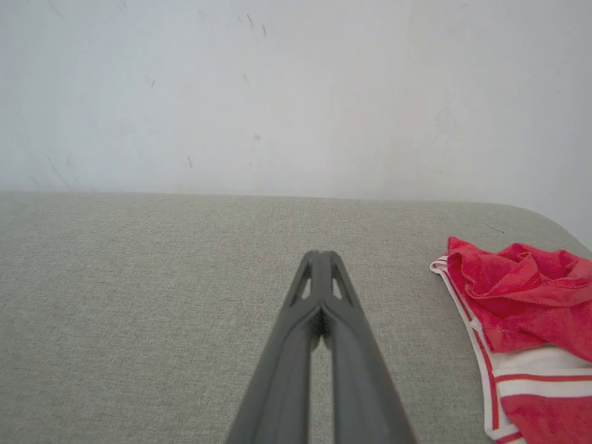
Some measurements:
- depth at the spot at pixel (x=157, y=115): 52 centimetres
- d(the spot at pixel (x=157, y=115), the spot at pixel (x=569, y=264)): 57 centimetres
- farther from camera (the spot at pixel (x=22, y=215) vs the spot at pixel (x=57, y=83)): the spot at pixel (x=57, y=83)
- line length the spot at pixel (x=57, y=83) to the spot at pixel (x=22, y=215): 24 centimetres
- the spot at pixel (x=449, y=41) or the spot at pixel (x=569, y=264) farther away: the spot at pixel (x=449, y=41)
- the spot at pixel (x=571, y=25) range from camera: 37 centimetres
